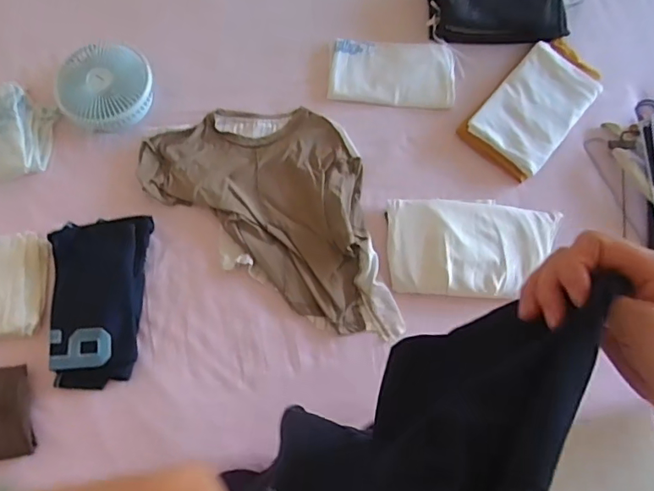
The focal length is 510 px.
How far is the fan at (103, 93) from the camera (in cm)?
97.9
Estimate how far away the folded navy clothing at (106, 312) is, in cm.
87.5
